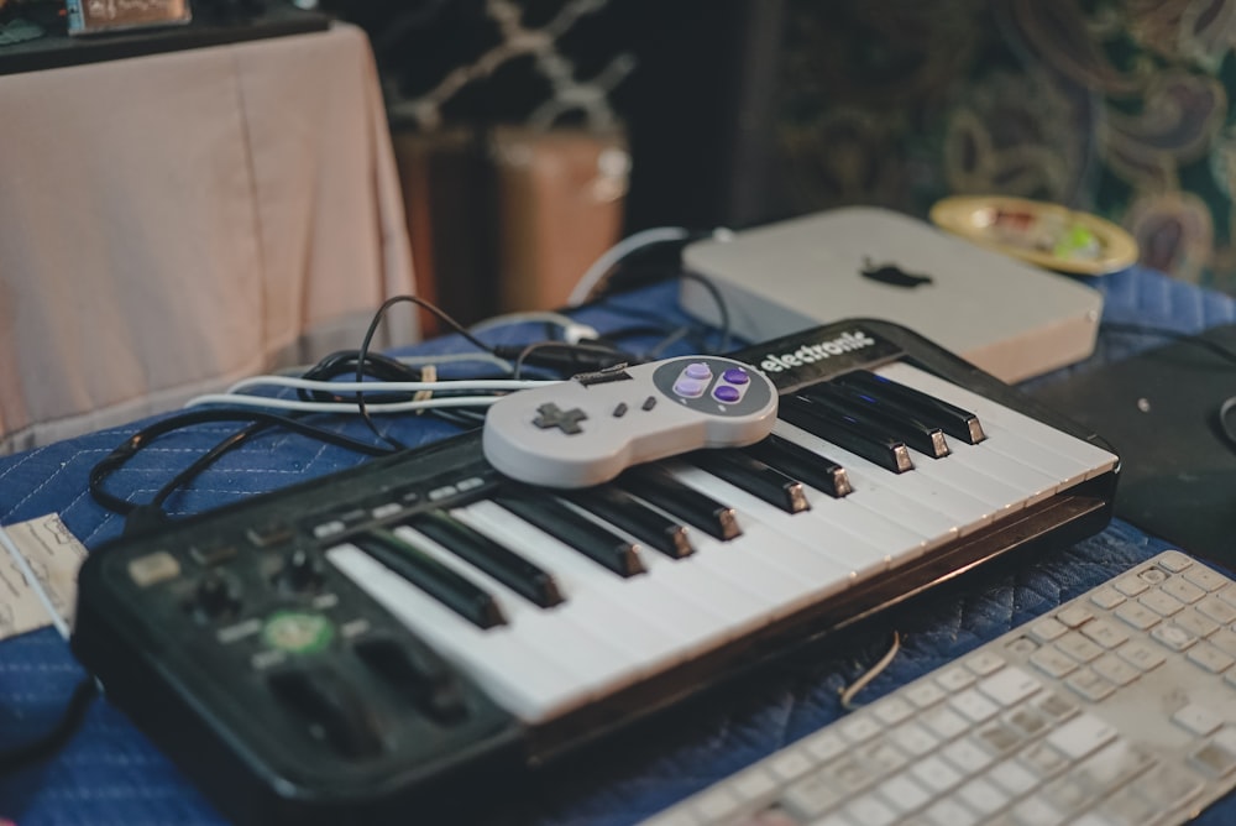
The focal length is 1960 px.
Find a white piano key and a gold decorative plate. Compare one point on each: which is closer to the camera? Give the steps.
White piano key: at (603, 591), depth ≈ 81.6 cm
Gold decorative plate: at (1040, 233), depth ≈ 137.4 cm
Comparison: 81.6 < 137.4
Answer: white piano key
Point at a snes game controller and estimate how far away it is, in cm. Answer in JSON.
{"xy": [628, 418], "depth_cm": 89.4}
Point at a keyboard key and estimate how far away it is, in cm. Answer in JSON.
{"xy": [491, 558], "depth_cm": 82.3}
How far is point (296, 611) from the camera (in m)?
0.78
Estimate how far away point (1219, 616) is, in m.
0.89
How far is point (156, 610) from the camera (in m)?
0.78
